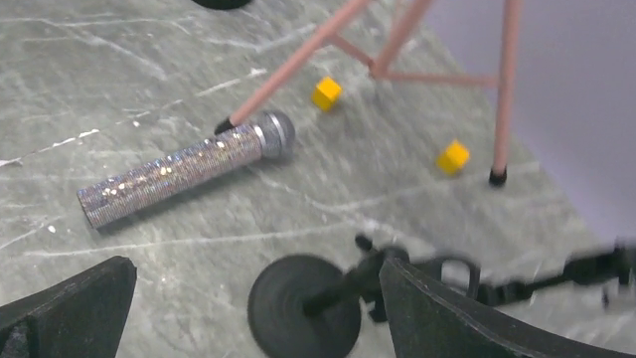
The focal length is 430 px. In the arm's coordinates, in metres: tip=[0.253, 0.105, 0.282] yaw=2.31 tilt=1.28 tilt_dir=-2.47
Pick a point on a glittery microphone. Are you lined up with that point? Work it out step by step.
Glittery microphone: pixel (180, 171)
Where the gripper would land if lowered straight down: (205, 349)
Offset right in the image ~ -0.036 m
Offset up in the image ~ 0.163 m
Image right, in the arm's axes = (cos(yaw), sin(yaw)) = (cos(2.31), sin(2.31)) = (-0.674, 0.739)
Image up, in the arm's axes = (-sin(yaw), cos(yaw)) = (-0.739, -0.674)
Move = offset right * image right + offset up * image up = -0.036 * (-0.674, 0.739) + 0.163 * (-0.739, -0.674) = (-0.096, -0.136) m
New position = tip + move = (0.253, 0.105) + (-0.096, -0.136) = (0.157, -0.031) m
Distance to move = sqrt((-0.096)**2 + (-0.136)**2) = 0.166 m
Lined up (within 0.02 m)? 0.166 >= 0.02, so no
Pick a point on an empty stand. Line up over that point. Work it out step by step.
Empty stand: pixel (304, 310)
Where the gripper would land if lowered straight down: (205, 349)
Offset right in the image ~ 0.090 m
Offset up in the image ~ 0.035 m
Image right, in the arm's axes = (cos(yaw), sin(yaw)) = (cos(2.31), sin(2.31)) = (-0.674, 0.739)
Image up, in the arm's axes = (-sin(yaw), cos(yaw)) = (-0.739, -0.674)
Move = offset right * image right + offset up * image up = 0.090 * (-0.674, 0.739) + 0.035 * (-0.739, -0.674) = (-0.087, 0.043) m
New position = tip + move = (0.253, 0.105) + (-0.087, 0.043) = (0.166, 0.148) m
Distance to move = sqrt((-0.087)**2 + 0.043**2) = 0.097 m
Lined up before the move (within 0.02 m)? 0.097 >= 0.02, so no
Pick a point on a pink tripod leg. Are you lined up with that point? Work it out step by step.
Pink tripod leg: pixel (269, 83)
Where the gripper would land if lowered straight down: (205, 349)
Offset right in the image ~ 0.045 m
Offset up in the image ~ 0.250 m
Image right, in the arm's axes = (cos(yaw), sin(yaw)) = (cos(2.31), sin(2.31)) = (-0.674, 0.739)
Image up, in the arm's axes = (-sin(yaw), cos(yaw)) = (-0.739, -0.674)
Move = offset right * image right + offset up * image up = 0.045 * (-0.674, 0.739) + 0.250 * (-0.739, -0.674) = (-0.215, -0.135) m
New position = tip + move = (0.253, 0.105) + (-0.215, -0.135) = (0.038, -0.030) m
Distance to move = sqrt((-0.215)**2 + (-0.135)**2) = 0.254 m
Lined up (within 0.02 m)? 0.254 >= 0.02, so no
